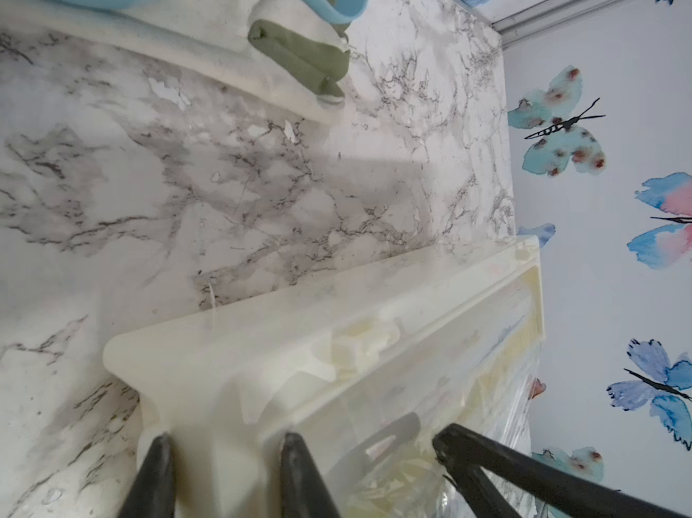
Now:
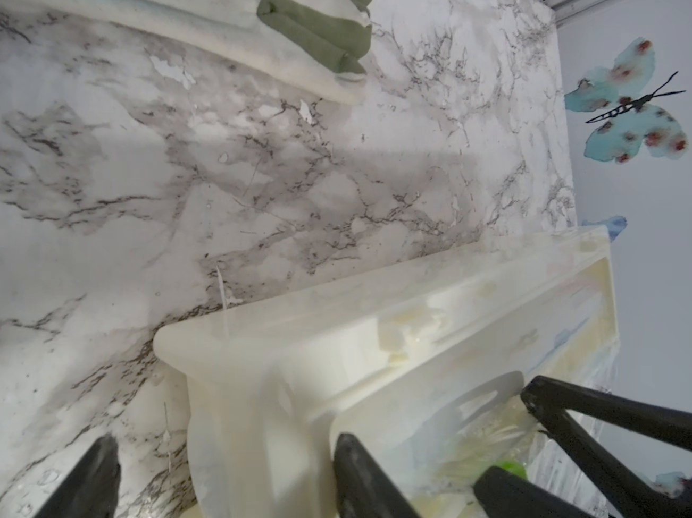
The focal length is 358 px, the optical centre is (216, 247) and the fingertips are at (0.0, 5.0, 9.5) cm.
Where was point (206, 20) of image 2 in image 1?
[202, 44]
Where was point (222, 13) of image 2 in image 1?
[216, 37]
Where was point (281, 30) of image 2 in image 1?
[270, 54]
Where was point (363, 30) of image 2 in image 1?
[342, 55]
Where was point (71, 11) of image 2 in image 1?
[72, 34]
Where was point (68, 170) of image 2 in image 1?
[70, 192]
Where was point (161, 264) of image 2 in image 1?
[158, 282]
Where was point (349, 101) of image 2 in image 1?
[328, 122]
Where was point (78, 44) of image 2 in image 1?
[80, 66]
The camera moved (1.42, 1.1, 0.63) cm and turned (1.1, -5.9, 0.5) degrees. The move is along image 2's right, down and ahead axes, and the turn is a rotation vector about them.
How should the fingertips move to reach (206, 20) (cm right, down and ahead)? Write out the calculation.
Same point in image 1: (202, 44)
Lens distortion: small
Corrected for the turn = (202, 44) rotated by (-1.1, 5.9, -0.5) degrees = (237, 53)
Shift in y = 53 - 20 = 33 px
Pixels from centre = 53 - 247 = -194 px
Depth = (focal length * move down - pixels from centre * move ahead) / shift = (358 * 1.1 - (-194) * 0.63) / 33 = (393.8 - (-122.22)) / 33 = 516.02 / 33 = 15.6 cm
Right of the camera ≈ -0.5 cm
Down from the camera ≈ -9.3 cm
Offset = (right, down, depth) - fingertips = (-0.5, -9.3, 15.6) - (0.0, 5.0, 9.5) = (-0.5, -14.3, 6.1) cm
Would closing now pinch that exact spot? no
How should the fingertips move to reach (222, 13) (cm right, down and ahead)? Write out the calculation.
Same point in image 1: (216, 37)
Lens distortion: small
Corrected for the turn = (216, 37) rotated by (-1.1, 5.9, -0.5) degrees = (251, 45)
Shift in y = 45 - 13 = 32 px
Pixels from centre = 45 - 247 = -202 px
Depth = (focal length * move down - pixels from centre * move ahead) / shift = (358 * 1.1 - (-202) * 0.63) / 32 = (393.8 - (-127.26)) / 32 = 521.06 / 32 = 16.3 cm
Right of the camera ≈ 0.3 cm
Down from the camera ≈ -10.0 cm
Offset = (right, down, depth) - fingertips = (0.3, -10.0, 16.3) - (0.0, 5.0, 9.5) = (0.3, -15.0, 6.8) cm
Would closing now pinch that exact spot? no
